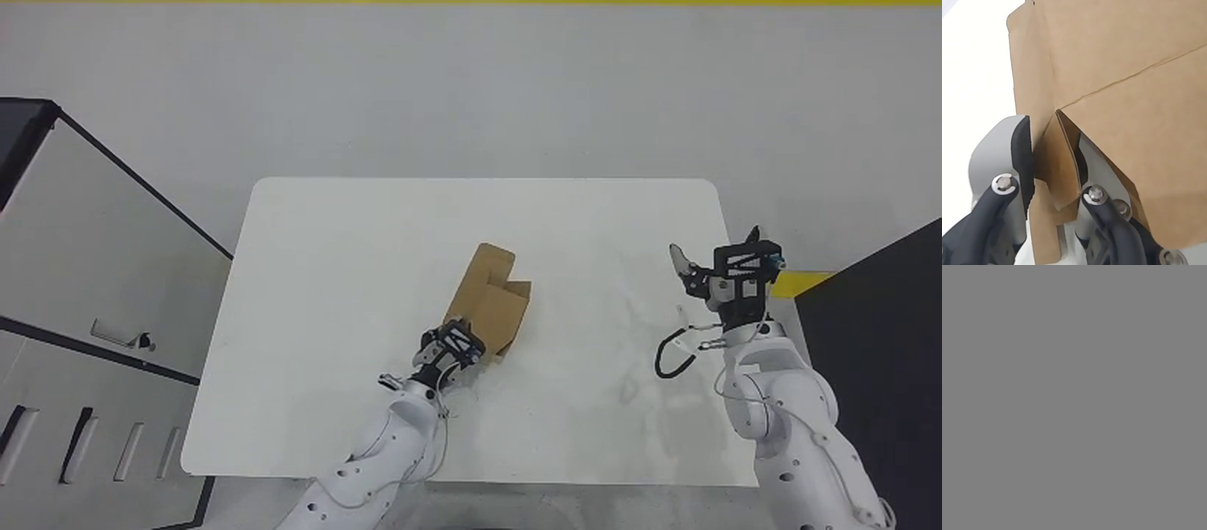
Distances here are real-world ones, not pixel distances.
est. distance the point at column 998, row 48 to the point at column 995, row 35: 0.024m
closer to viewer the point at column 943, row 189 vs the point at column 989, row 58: the point at column 943, row 189
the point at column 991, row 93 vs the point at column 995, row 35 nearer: the point at column 991, row 93
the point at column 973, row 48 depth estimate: 0.264m
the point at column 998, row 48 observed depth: 0.242m
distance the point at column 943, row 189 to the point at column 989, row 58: 0.148m
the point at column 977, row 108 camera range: 0.220m
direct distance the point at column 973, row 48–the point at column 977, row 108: 0.094m
